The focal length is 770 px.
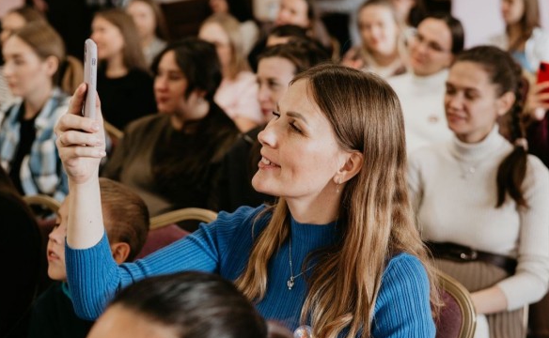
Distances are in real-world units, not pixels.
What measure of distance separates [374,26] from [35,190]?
2046mm

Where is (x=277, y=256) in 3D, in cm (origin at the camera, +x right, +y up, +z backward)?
(1, -17, -144)

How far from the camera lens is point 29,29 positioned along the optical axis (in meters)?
3.23

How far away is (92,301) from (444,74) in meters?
2.40

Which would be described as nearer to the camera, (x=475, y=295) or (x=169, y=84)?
(x=475, y=295)

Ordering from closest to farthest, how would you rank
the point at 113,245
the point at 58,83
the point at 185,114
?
the point at 113,245, the point at 185,114, the point at 58,83

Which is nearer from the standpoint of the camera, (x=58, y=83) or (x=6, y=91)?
(x=58, y=83)

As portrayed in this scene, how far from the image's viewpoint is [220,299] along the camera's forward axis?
35.1 inches

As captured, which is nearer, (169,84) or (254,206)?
(254,206)

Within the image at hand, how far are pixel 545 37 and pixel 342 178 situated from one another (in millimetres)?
2600

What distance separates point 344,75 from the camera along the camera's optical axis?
4.46 feet

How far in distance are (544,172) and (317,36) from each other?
2.97 meters

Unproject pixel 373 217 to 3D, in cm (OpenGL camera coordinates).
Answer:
(17, -9, -135)

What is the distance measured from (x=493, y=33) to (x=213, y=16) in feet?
6.81

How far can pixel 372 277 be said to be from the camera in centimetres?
129

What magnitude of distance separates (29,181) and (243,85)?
5.04 ft

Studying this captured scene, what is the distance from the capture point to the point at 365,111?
1341 millimetres

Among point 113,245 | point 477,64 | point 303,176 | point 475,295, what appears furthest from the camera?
point 477,64

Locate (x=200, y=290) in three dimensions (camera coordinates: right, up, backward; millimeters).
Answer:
(-85, -141, -887)

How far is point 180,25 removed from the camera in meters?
7.56

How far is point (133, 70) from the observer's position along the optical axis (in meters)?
4.15

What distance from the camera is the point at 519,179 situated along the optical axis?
2.13 metres

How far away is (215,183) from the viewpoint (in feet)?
8.57
